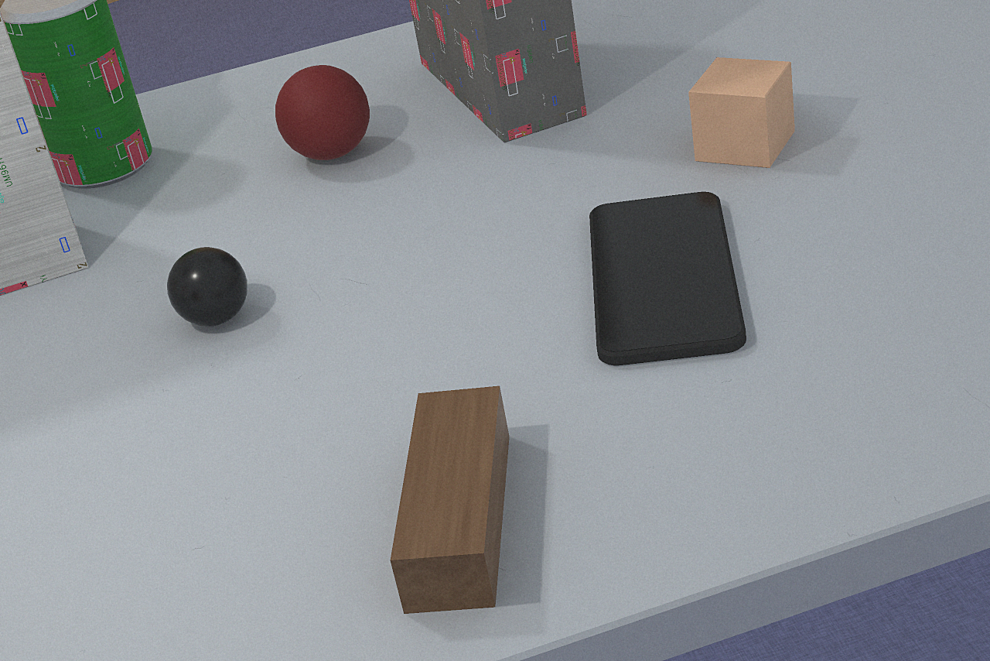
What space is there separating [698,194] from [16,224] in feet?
1.28

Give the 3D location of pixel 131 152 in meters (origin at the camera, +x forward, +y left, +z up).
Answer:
(1.014, 0.236, 0.115)

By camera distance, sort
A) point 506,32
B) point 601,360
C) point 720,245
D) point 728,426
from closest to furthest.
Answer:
point 728,426
point 601,360
point 720,245
point 506,32

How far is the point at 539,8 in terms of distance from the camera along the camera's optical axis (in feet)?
3.10

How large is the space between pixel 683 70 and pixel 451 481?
0.46 metres

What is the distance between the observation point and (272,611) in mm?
653

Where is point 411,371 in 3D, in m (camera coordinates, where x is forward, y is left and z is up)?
(0.784, 0.042, -0.021)

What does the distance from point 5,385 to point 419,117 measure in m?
0.34

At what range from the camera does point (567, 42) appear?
962 millimetres

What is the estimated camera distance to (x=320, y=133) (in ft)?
3.16

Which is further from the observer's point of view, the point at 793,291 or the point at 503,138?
the point at 503,138

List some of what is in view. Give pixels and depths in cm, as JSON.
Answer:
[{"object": "ball", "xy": [322, 112], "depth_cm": 95.8}]

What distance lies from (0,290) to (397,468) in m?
0.32

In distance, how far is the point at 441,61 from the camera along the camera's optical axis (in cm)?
105.1

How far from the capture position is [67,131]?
0.99 metres

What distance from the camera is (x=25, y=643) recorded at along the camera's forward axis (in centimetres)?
66.0

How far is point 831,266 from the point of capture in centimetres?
80.4

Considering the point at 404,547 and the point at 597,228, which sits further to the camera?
the point at 597,228
